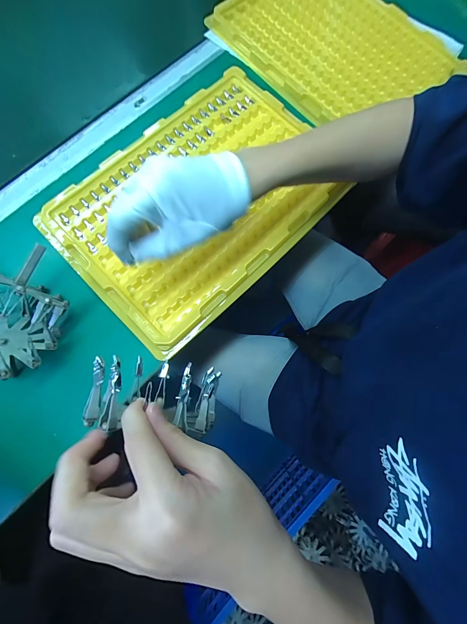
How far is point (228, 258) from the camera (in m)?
0.362
